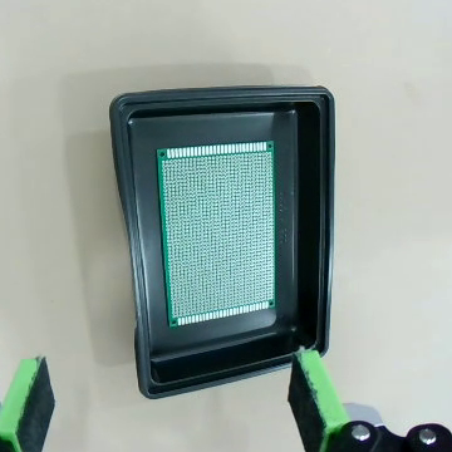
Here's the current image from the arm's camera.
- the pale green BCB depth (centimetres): 29.6
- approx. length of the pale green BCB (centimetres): 11.9
